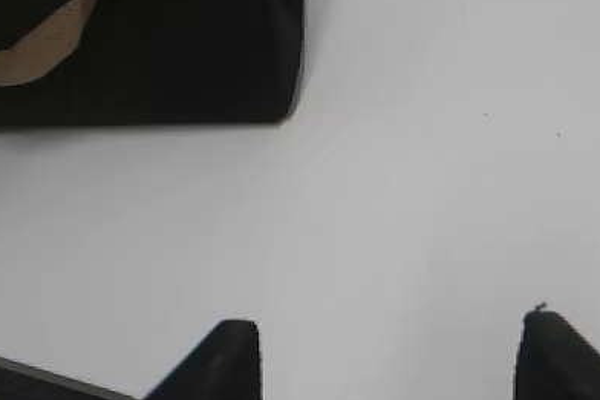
Depth reading at the bag at pixel x=37, y=32? Use a full sentence.
The bag at pixel x=37, y=32 is at a depth of 372 mm.
How much up-down offset separates the bag at pixel x=37, y=32 from the TCP's approach line in the tool frame? Use a full sentence.
The vertical component of the bag at pixel x=37, y=32's offset from the gripper axis, in the wrist image, is 3 mm up.
Does reaching the bag at pixel x=37, y=32 mean moving the hand left or right? Use a full sentence.
To center on the bag at pixel x=37, y=32, the arm must translate left.
